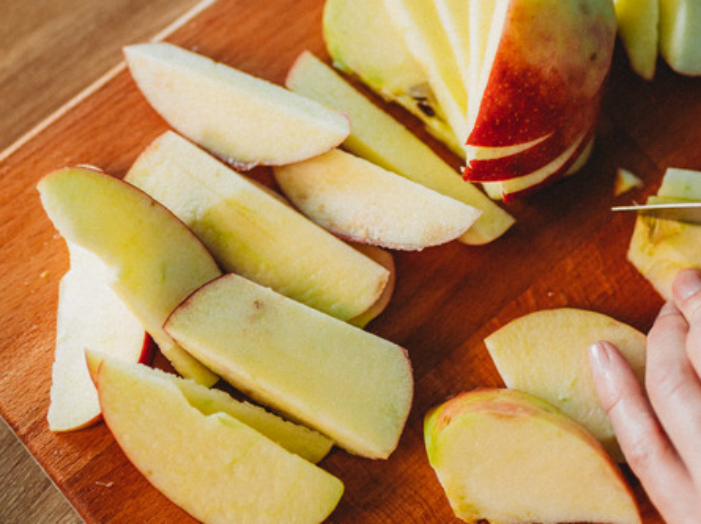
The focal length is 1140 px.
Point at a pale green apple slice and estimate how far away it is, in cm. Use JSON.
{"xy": [255, 228], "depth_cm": 31.4}
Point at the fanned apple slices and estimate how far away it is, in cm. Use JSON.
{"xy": [487, 43], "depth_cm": 30.7}
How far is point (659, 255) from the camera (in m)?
0.315
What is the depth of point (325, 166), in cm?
32.0
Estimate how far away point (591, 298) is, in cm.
31.9
